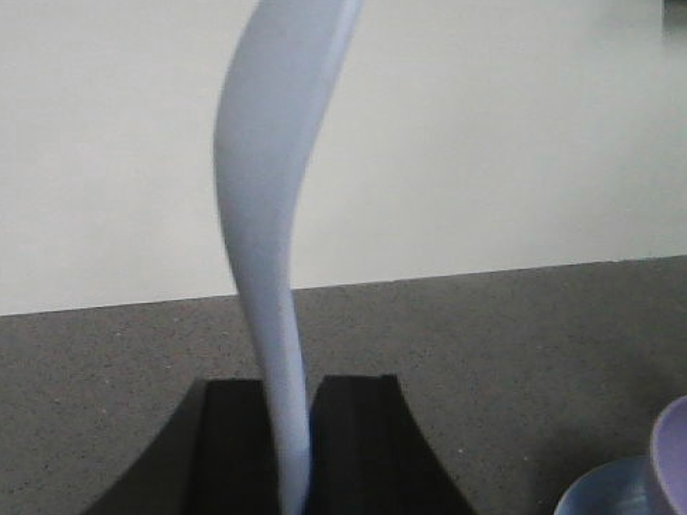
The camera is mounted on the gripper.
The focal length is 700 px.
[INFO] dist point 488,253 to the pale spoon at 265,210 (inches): 28.3
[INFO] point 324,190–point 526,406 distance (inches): 10.5
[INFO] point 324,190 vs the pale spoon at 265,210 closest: pale spoon at 265,210
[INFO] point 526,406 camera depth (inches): 23.0
